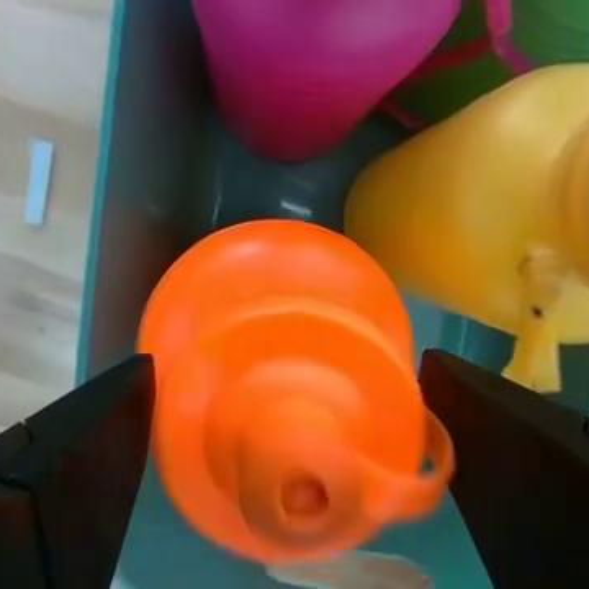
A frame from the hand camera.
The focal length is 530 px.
Q1. In gripper-forward terms, how far away is the yellow bottle @ (547, 180) from the tips? Give it in m. Round it. Just the number.
A1. 0.02

Q2. In gripper-forward terms, how far away is the magenta bottle @ (319, 59) from the tips? Give it in m. Round it. Just the number.
A2. 0.05

Q3. Gripper aimed at the yellow bottle @ (547, 180), within 0.04 metres? True or false?
A3. false

Q4. Is the gripper lined up with the magenta bottle @ (319, 59) to within 0.03 metres? True or false?
A4. false

Q5. Give the distance from the end effector fingertips to the orange bottle @ (275, 368). Give it in m. Round it. Just the number.
A5. 0.02

